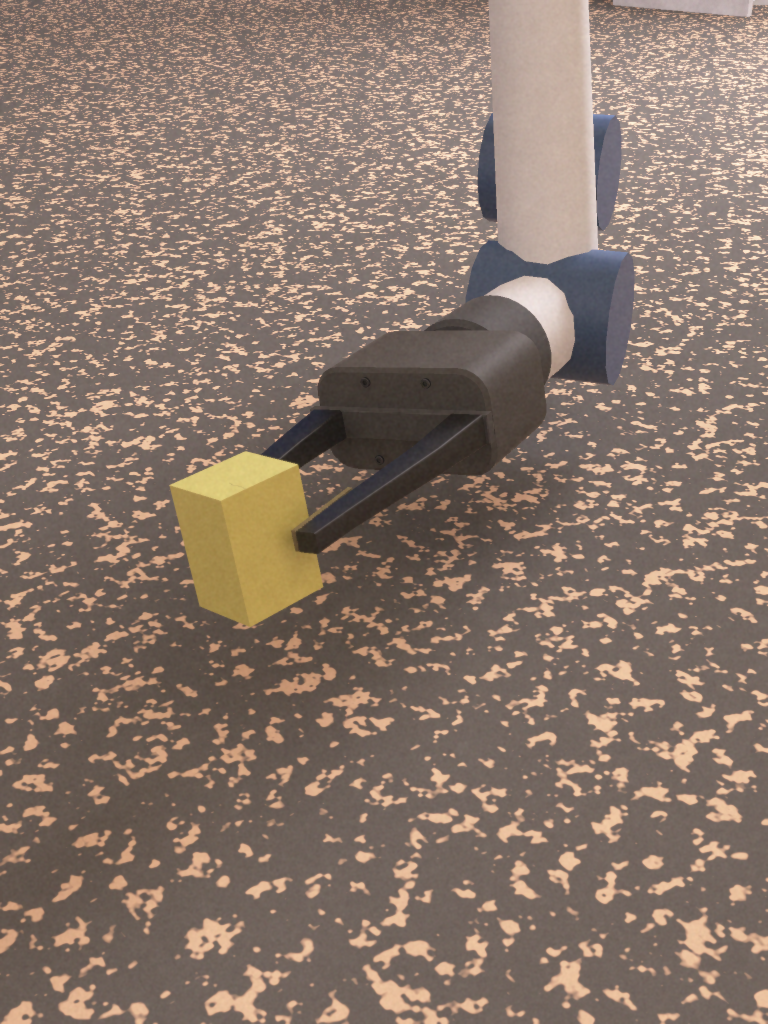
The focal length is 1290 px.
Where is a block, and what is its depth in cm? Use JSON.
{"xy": [245, 536], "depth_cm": 51.0}
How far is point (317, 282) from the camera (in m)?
1.076
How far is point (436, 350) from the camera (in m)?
0.639
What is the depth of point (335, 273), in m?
1.096
